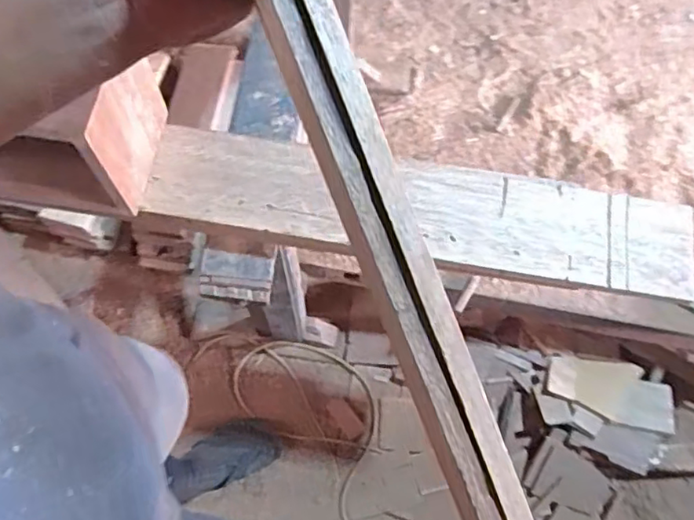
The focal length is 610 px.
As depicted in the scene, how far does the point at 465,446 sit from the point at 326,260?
2.697 feet

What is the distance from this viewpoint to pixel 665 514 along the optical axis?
3.923ft

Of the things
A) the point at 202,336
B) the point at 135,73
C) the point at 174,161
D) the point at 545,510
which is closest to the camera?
the point at 135,73

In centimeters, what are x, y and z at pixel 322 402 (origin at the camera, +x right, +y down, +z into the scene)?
(-5.5, 31.7, 134.1)

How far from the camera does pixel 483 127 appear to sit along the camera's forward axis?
157.7cm

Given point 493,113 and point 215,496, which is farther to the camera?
point 493,113

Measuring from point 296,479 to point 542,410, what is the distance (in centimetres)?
52.4

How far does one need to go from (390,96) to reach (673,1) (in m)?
0.817

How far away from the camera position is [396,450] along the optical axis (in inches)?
50.34

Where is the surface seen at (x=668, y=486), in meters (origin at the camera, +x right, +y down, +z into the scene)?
(0.616, 0.436, 1.192)

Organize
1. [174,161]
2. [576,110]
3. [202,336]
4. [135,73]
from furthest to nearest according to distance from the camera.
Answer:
[576,110] → [202,336] → [174,161] → [135,73]

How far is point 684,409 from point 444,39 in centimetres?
107.9

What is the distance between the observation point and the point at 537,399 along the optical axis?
3.981 ft

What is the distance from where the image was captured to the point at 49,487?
299mm

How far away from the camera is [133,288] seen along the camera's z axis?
4.651 feet

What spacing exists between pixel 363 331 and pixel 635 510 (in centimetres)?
64.2

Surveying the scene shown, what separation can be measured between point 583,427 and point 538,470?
0.132 meters

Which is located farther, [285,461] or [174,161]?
[285,461]

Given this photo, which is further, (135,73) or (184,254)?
(184,254)

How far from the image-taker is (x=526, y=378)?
1.241 meters

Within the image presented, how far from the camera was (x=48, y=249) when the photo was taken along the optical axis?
1.417m

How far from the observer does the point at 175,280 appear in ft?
4.615

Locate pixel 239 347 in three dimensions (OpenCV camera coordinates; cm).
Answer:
(-24.2, 19.8, 135.8)
